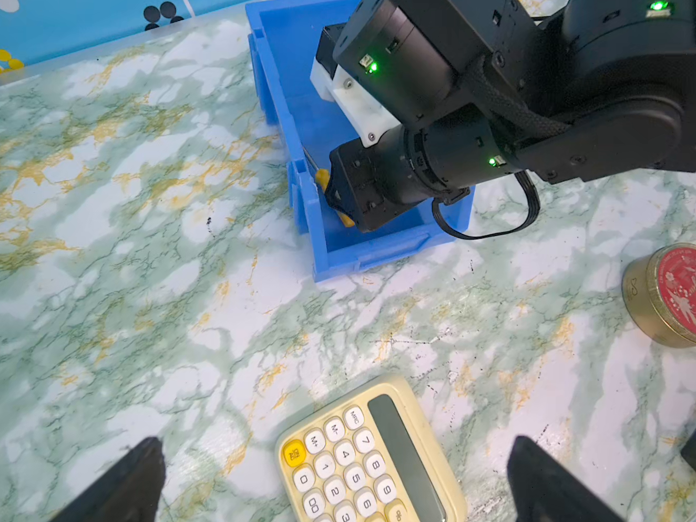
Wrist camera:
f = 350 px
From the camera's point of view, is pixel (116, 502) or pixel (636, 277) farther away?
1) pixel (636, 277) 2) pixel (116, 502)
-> 1
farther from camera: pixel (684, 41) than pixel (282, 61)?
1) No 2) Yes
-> 1
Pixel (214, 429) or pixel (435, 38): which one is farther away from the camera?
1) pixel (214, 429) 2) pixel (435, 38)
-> 1
